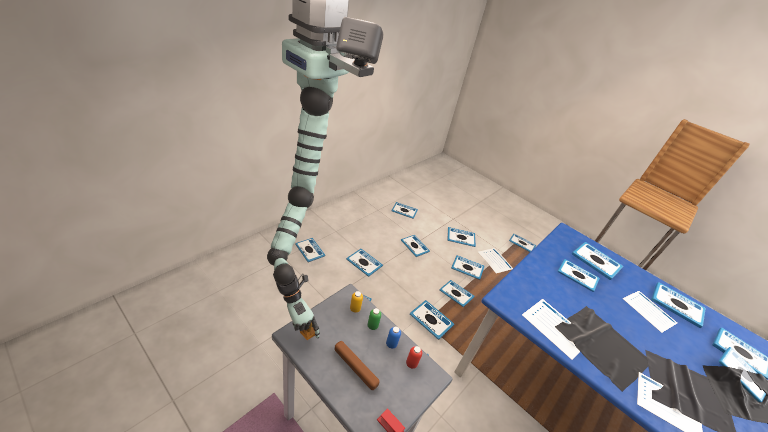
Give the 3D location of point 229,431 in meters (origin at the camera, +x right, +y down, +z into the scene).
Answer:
(-0.757, 1.056, 1.803)

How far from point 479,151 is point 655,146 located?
1595 mm

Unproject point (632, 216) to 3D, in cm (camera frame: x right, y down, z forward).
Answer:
(218.9, 0.4, 324.0)

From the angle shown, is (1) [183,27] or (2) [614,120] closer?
(1) [183,27]

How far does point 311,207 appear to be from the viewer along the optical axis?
126.41 inches

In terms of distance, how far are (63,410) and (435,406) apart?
1861 millimetres

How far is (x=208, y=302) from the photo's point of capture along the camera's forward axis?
7.700ft

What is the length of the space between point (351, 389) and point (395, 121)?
8.487ft

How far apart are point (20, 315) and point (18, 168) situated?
0.873 m

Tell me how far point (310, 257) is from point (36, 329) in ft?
5.205

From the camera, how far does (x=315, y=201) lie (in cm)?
320.6

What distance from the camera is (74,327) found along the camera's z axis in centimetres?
208.6

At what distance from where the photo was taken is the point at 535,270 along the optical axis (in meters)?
2.005

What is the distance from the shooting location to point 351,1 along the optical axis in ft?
7.770

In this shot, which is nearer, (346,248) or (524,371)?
(524,371)

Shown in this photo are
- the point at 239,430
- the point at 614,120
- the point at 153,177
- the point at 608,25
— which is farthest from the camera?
the point at 614,120

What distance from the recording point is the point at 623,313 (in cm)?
186.4

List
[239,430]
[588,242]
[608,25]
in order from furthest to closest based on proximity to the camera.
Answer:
1. [608,25]
2. [588,242]
3. [239,430]

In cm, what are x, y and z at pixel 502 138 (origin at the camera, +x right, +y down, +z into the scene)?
(123.2, -80.6, 382.3)

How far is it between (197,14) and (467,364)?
232.6cm

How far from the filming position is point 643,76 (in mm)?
2826

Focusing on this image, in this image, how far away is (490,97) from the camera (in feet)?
12.301

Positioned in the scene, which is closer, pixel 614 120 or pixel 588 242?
pixel 588 242
